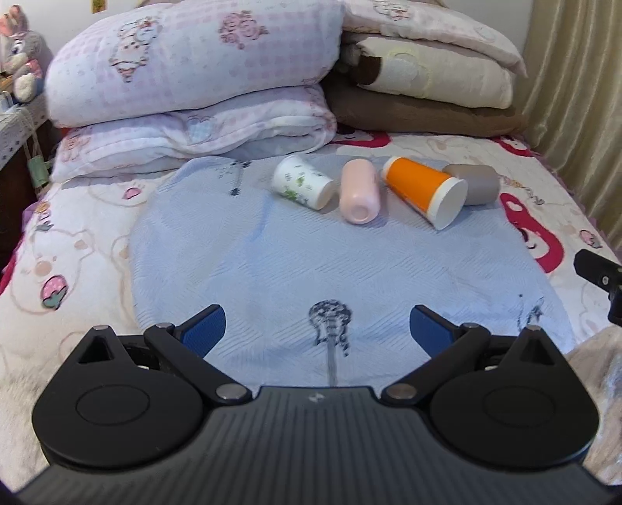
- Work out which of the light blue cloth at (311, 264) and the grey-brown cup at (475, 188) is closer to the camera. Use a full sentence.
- In the depth comparison of the light blue cloth at (311, 264) and the grey-brown cup at (475, 188), the closer one is the light blue cloth.
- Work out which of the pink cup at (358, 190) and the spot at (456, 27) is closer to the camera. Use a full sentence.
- In the depth comparison of the pink cup at (358, 190) and the spot at (456, 27), the closer one is the pink cup at (358, 190).
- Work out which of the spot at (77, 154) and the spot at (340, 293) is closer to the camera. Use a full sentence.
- In the depth comparison of the spot at (77, 154) and the spot at (340, 293), the closer one is the spot at (340, 293).
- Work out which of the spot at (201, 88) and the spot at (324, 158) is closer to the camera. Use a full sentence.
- In the depth comparison of the spot at (201, 88) and the spot at (324, 158), the closer one is the spot at (201, 88).
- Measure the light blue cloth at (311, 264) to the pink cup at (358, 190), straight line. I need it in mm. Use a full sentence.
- The 3D distance between the light blue cloth at (311, 264) and the pink cup at (358, 190) comes to 127 millimeters.
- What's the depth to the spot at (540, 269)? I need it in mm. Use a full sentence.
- From the look of it, the spot at (540, 269) is 398 millimeters from the camera.
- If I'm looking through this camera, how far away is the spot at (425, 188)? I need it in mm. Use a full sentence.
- Measured from the camera, the spot at (425, 188) is 415 millimeters away.
